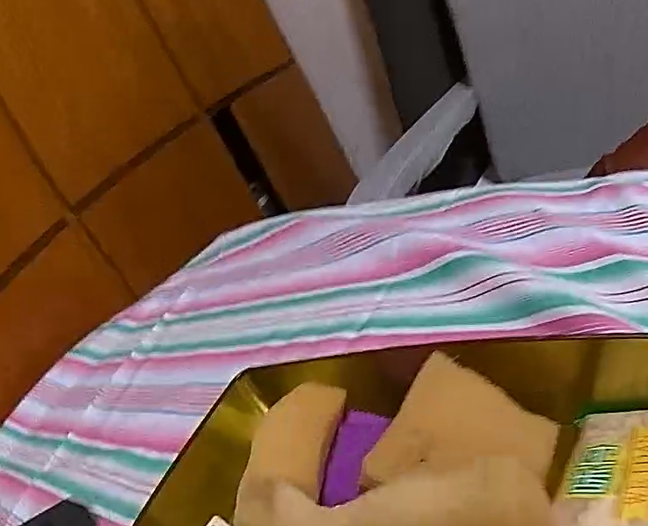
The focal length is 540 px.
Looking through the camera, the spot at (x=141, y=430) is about 42 cm away.
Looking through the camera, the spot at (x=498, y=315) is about 30 cm away.
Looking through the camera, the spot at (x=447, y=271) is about 36 cm away.
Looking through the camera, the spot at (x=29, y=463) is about 51 cm away.
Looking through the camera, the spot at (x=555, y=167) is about 87 cm away.
